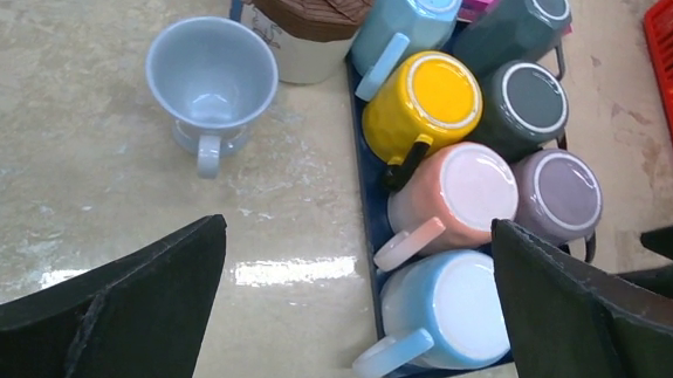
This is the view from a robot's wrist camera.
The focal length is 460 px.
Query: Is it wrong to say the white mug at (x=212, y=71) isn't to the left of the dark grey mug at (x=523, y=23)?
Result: yes
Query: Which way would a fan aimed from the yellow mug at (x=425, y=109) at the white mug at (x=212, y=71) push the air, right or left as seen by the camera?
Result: left
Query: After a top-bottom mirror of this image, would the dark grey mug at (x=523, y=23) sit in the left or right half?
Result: right
